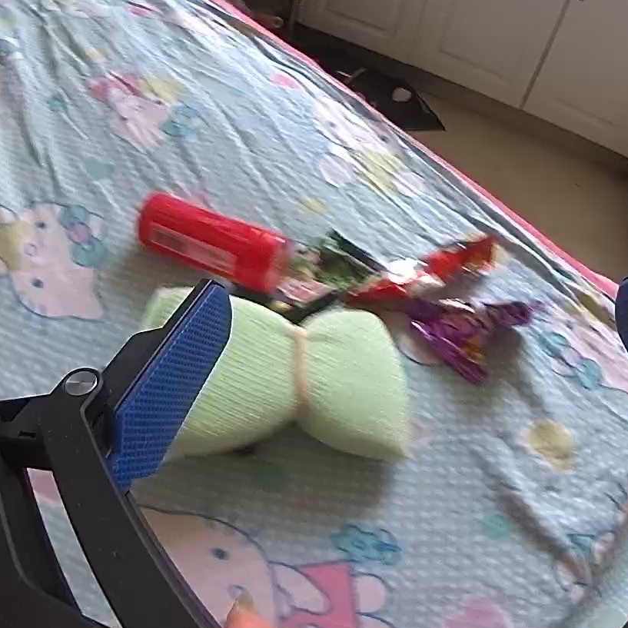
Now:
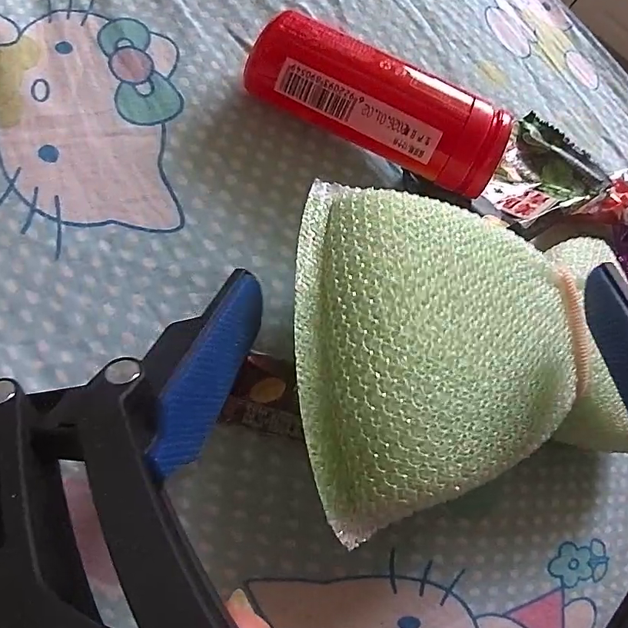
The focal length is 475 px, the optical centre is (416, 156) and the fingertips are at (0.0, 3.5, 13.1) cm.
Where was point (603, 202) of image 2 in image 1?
[376, 285]
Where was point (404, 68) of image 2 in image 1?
[217, 220]
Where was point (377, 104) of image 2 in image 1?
[201, 244]
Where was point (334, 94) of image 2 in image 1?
[180, 240]
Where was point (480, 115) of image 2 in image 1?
[261, 243]
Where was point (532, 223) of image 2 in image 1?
[308, 304]
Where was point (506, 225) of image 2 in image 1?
[285, 307]
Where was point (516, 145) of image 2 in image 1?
[316, 254]
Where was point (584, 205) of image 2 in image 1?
[353, 289]
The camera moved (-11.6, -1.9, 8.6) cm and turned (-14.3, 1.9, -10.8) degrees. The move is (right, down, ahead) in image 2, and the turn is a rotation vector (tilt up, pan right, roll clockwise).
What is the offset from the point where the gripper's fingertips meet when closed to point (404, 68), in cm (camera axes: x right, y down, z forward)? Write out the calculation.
In image 1: (217, 220)
Lens distortion: too large to triangulate
Depth by eye ≈ 15.7 cm
Right of the camera = (x - centre x) · depth / focal length = (404 - 416) · 15.7 / 475 = -0.4 cm
Down from the camera = (y - centre y) · depth / focal length = (68 - 156) · 15.7 / 475 = -2.9 cm
From the fingertips = (right, down, depth) - fingertips = (-0.4, -2.9, 15.7) - (0.0, 3.5, 13.1) = (-0.4, -6.4, 2.6) cm
If I closed now, would that point be between the fingertips? no
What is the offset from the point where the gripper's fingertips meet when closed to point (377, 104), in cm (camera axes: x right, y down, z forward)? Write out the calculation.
In image 1: (201, 244)
Lens distortion: too large to triangulate
Depth by eye ≈ 15.1 cm
Right of the camera = (x - centre x) · depth / focal length = (377 - 416) · 15.1 / 475 = -1.2 cm
Down from the camera = (y - centre y) · depth / focal length = (104 - 156) · 15.1 / 475 = -1.7 cm
From the fingertips = (right, down, depth) - fingertips = (-1.2, -1.7, 15.1) - (0.0, 3.5, 13.1) = (-1.2, -5.2, 2.0) cm
If I closed now, would that point be between the fingertips? no
